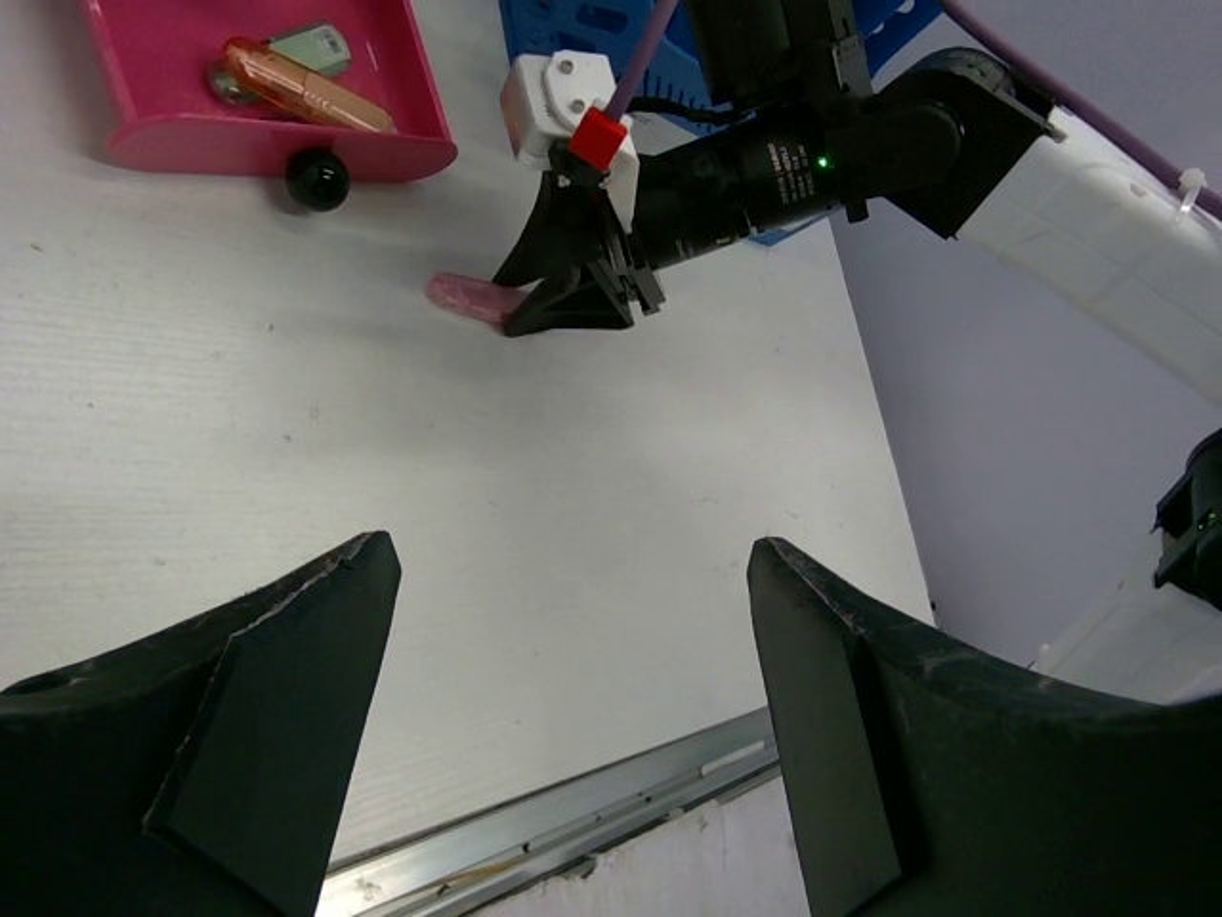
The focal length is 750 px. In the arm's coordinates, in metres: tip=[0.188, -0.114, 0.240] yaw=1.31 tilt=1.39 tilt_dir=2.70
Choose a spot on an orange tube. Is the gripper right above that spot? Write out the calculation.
Orange tube: pixel (306, 86)
Going straight down, the gripper lands at: (190, 674)
Gap right in the picture: about -0.022 m, after correcting for the viewing angle (in raw pixels, the point is right of the landing spot)
Gap up in the picture: about 0.276 m
Picture right, in the arm's axes = (cos(yaw), sin(yaw)) = (cos(1.31), sin(1.31)) = (0.258, 0.966)
Picture up, in the arm's axes = (-sin(yaw), cos(yaw)) = (-0.966, 0.258)
Move = gap right * picture right + gap up * picture up = -0.022 * (0.258, 0.966) + 0.276 * (-0.966, 0.258) = (-0.272, 0.050) m
Goal = tip + move = (0.188, -0.114) + (-0.272, 0.050) = (-0.084, -0.064) m
Length of the move = sqrt((-0.272)^2 + 0.050^2) = 0.277 m
Lined up (within 0.02 m)? 0.277 >= 0.02, so no
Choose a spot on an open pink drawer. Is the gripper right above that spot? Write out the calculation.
Open pink drawer: pixel (268, 148)
Going straight down, the gripper lands at: (190, 674)
Gap right in the picture: about -0.030 m, after correcting for the viewing angle (in raw pixels, the point is right of the landing spot)
Gap up in the picture: about 0.235 m
Picture right, in the arm's axes = (cos(yaw), sin(yaw)) = (cos(1.31), sin(1.31)) = (0.258, 0.966)
Picture up, in the arm's axes = (-sin(yaw), cos(yaw)) = (-0.966, 0.258)
Move = gap right * picture right + gap up * picture up = -0.030 * (0.258, 0.966) + 0.235 * (-0.966, 0.258) = (-0.235, 0.032) m
Goal = tip + move = (0.188, -0.114) + (-0.235, 0.032) = (-0.047, -0.082) m
Length of the move = sqrt((-0.235)^2 + 0.032^2) = 0.237 m
Lined up (within 0.02 m)? 0.237 >= 0.02, so no
